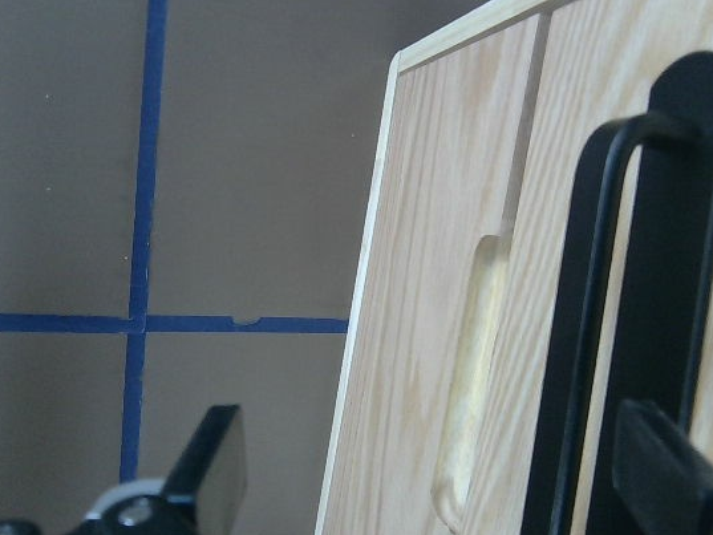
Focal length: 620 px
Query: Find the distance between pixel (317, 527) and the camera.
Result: About 41.2 centimetres
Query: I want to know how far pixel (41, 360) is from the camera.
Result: About 34.9 centimetres
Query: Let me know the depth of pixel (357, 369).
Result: About 37.9 centimetres
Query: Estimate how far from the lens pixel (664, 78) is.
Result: About 17.8 centimetres
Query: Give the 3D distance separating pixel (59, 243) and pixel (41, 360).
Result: About 6.5 centimetres
